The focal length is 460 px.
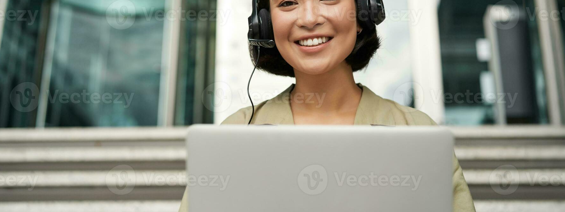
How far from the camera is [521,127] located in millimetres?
2939

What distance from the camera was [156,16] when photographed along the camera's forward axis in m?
4.72

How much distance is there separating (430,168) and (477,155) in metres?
1.99

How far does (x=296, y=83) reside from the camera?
3.97 ft

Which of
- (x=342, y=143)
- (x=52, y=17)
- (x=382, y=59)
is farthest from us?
(x=52, y=17)

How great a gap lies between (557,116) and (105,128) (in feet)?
11.3

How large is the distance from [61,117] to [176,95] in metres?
1.28

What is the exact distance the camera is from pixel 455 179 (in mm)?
991

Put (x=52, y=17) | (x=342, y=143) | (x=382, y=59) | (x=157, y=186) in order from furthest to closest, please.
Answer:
(x=52, y=17), (x=382, y=59), (x=157, y=186), (x=342, y=143)

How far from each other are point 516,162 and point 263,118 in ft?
6.12

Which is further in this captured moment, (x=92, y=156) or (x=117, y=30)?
(x=117, y=30)

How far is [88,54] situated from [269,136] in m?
4.55

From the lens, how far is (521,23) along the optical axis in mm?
4119

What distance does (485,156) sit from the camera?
2507 mm

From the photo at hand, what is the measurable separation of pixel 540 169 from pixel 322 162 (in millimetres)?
2051

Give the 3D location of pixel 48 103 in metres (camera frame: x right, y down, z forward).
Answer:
(-2.26, -0.02, 4.57)

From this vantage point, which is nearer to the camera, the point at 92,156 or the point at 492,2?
the point at 92,156

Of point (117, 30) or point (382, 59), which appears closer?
point (382, 59)

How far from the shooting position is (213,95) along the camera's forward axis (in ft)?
14.1

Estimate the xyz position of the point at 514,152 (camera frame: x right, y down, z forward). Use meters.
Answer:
(1.26, 0.25, 2.50)

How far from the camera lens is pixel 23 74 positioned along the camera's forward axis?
441cm

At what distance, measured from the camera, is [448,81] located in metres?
4.12

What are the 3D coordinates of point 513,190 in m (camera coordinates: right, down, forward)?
(1.12, 0.41, 2.24)
